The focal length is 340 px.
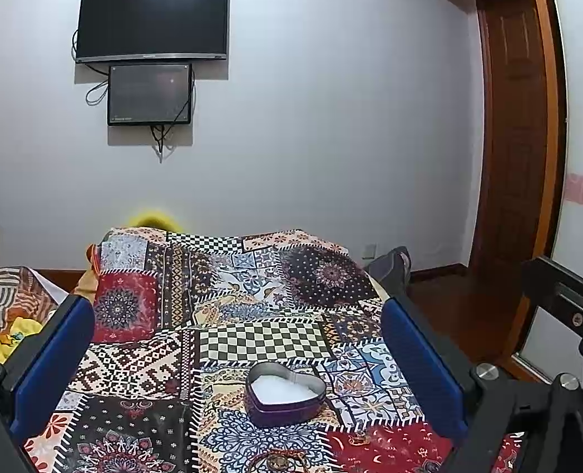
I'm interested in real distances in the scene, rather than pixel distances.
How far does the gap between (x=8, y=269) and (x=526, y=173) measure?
2570mm

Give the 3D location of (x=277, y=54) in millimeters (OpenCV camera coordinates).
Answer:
(-48, -904, 1539)

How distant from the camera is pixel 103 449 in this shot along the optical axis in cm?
26.8

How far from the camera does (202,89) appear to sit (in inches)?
58.31

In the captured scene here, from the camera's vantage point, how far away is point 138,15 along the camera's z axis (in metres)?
1.21

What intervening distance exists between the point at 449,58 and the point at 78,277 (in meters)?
2.36

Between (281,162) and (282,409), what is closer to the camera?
(282,409)

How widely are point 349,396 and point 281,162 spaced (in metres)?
1.43

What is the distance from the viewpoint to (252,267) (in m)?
1.01

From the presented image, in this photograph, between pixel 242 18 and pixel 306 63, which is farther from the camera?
pixel 306 63

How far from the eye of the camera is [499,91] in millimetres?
1782

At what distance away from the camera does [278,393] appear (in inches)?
15.47

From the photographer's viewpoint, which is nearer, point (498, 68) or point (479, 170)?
point (498, 68)

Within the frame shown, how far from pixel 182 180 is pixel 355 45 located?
3.896 ft

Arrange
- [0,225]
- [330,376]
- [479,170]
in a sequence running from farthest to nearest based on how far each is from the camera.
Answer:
1. [479,170]
2. [0,225]
3. [330,376]

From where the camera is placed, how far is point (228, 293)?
2.635ft

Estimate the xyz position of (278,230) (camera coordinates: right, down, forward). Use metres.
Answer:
(-0.066, -0.030, 1.826)

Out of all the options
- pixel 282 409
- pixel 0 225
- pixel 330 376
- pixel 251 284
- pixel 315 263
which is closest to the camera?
pixel 282 409

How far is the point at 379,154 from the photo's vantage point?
1.88m

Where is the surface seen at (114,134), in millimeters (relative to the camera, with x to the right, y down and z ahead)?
(-831, -480, 1412)

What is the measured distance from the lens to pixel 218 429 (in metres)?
0.33

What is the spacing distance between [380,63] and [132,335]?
1807mm

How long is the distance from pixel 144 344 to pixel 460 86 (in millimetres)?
2315
